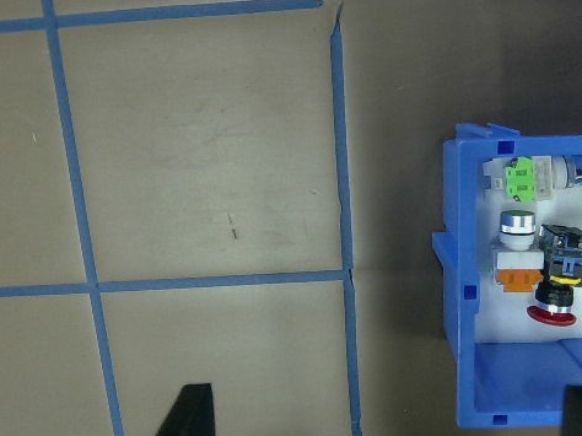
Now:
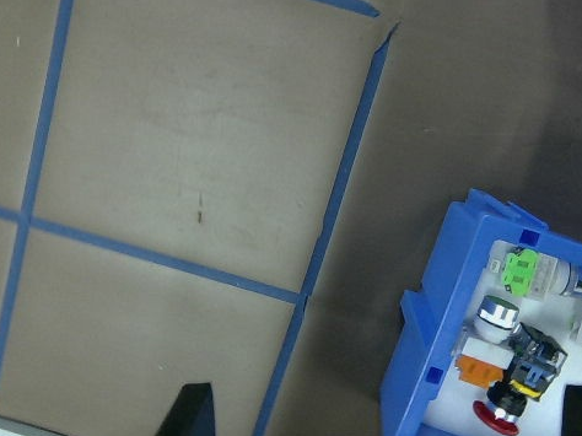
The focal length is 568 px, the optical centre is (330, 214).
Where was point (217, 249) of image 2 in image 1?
[259, 255]
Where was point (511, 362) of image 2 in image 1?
[544, 261]
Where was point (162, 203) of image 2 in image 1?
[199, 232]
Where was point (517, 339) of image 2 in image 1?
[544, 240]
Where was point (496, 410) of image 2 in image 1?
[549, 307]
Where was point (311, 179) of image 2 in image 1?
[316, 167]
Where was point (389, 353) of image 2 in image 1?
[439, 293]
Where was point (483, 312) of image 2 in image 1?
[504, 227]
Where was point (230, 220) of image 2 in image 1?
[261, 226]
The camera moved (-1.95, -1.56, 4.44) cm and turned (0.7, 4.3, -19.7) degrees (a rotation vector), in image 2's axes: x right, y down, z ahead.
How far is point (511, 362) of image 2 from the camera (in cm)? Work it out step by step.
Same point in image 1: (544, 261)
Lens distortion: small
Corrected for the turn = (544, 261) rotated by (-0.7, -4.3, 19.7) degrees = (469, 327)
Disparity in x = 469 − 511 = -42 px
Pixels from centre = 469 − 330 = 139 px
Depth = (focal length × move right − pixels from centre × move ahead) ÷ disparity = (568 × (-1.95) − 139 × 4.44) ÷ (-42) = (-1107.6 − 617.16) ÷ (-42) = -1724.76 ÷ (-42) = 41.1 cm
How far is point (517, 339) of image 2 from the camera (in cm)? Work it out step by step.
Same point in image 1: (544, 240)
Lens distortion: small
Corrected for the turn = (544, 240) rotated by (-0.7, -4.3, 19.7) degrees = (476, 308)
Disparity in x = 476 − 517 = -41 px
Pixels from centre = 476 − 330 = 146 px
Depth = (focal length × move right − pixels from centre × move ahead) ÷ disparity = (568 × (-1.95) − 146 × 4.44) ÷ (-41) = (-1107.6 − 648.24) ÷ (-41) = -1755.84 ÷ (-41) = 42.8 cm
